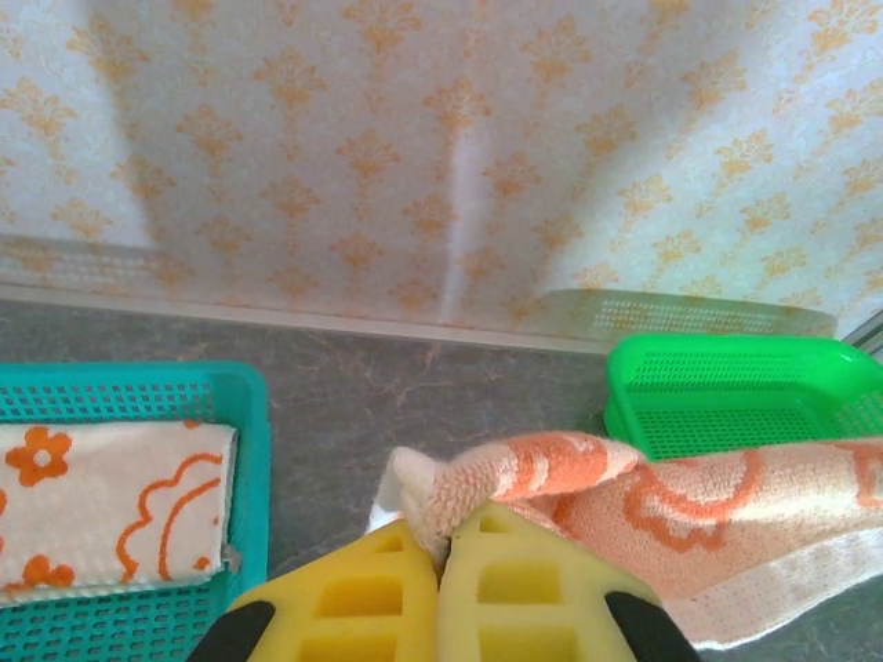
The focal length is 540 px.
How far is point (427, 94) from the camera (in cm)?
46.5
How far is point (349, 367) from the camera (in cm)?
62.8
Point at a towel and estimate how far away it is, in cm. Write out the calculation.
Position in the image: (115, 506)
Opposite edges: (115, 424), (118, 591)
Size in pixels = √((118 - 115)² + (591 - 424)²) = 167 px
Real size ≈ 13.9 cm
Depth = focal length · real size / size in pixels = 540 · 13.9 / 167 = 44.9 cm
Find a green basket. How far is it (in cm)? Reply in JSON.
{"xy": [691, 396], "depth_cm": 67.6}
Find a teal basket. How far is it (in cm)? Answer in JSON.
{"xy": [140, 626], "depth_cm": 43.6}
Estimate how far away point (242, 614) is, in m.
0.060
